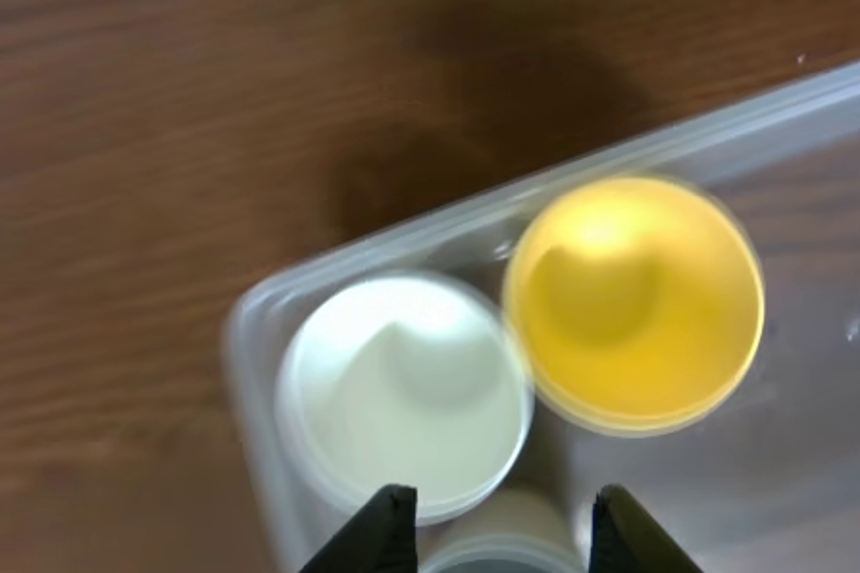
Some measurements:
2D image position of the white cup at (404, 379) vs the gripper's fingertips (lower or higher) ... higher
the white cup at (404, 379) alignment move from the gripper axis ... left: 0.027 metres, down: 0.038 metres
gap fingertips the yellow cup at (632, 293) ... 0.128 metres
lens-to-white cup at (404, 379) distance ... 0.197 metres
